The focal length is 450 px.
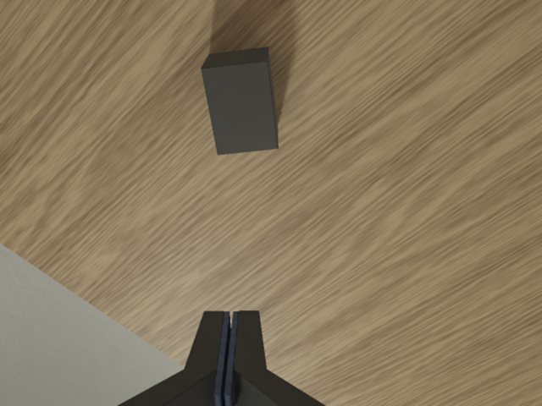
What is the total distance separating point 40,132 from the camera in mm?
328

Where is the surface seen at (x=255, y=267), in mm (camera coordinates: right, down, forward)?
(-14, 57, 390)

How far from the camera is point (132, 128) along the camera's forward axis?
326 millimetres

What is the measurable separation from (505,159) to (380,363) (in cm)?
23.4

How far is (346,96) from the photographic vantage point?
31.3 centimetres

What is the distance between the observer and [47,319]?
1.65 metres

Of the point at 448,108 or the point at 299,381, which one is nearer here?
the point at 448,108

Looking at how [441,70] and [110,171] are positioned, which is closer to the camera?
[441,70]

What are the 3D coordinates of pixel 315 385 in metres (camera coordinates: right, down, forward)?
(0.046, 0.191, 0.467)

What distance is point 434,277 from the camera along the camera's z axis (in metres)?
0.39

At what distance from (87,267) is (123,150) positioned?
12.2cm

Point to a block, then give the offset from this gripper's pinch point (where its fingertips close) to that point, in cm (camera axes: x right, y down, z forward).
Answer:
(241,101), offset (-0.9, -9.4, 16.4)

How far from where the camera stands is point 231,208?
360 mm

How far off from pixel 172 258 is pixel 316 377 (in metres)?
0.20

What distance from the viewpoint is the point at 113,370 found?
1.79 metres

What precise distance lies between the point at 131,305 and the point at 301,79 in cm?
25.6

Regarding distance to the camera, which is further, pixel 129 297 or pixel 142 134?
pixel 129 297

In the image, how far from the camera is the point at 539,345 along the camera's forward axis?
1.431 ft
